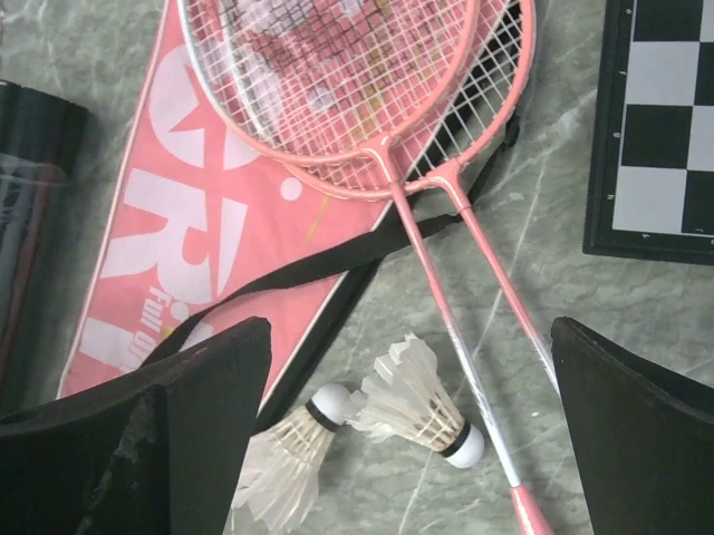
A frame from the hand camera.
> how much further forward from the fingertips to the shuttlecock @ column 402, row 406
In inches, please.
1.2 in
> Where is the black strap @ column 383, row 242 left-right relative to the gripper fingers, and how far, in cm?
Left 2.2 cm
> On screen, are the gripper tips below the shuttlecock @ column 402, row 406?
No
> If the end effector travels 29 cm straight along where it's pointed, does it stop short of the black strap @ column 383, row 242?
No
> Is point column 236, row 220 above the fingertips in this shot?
Yes
